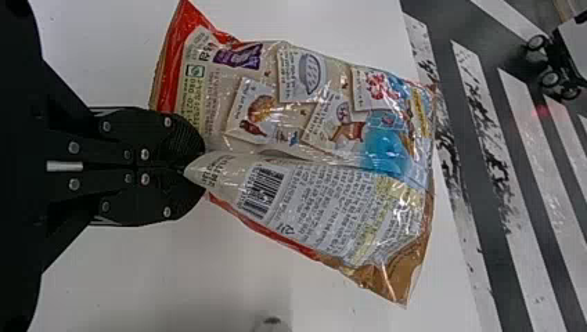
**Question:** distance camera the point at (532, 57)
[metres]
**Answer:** The camera is 3.608 m from the point at (532, 57).

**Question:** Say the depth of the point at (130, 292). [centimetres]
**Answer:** Close to 22.1 cm.

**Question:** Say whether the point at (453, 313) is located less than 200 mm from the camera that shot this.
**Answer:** Nope

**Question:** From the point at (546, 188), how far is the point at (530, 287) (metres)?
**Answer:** It's about 1.060 m.

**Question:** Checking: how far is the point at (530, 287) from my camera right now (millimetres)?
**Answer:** About 1893 mm.

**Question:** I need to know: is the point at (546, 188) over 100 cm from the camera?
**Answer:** Yep

